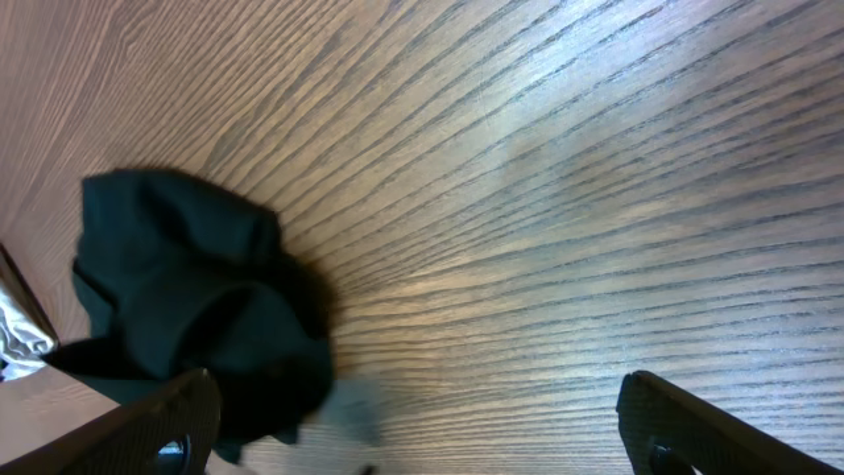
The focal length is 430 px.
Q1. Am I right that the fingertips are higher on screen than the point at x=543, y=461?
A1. Yes.

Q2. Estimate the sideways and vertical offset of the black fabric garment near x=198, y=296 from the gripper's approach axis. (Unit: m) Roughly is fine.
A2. The gripper should go 0.13 meters to the left and 0.07 meters down.

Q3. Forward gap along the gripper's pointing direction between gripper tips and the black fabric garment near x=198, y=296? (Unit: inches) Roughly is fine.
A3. Roughly 6 inches.

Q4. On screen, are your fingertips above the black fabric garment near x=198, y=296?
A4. No.

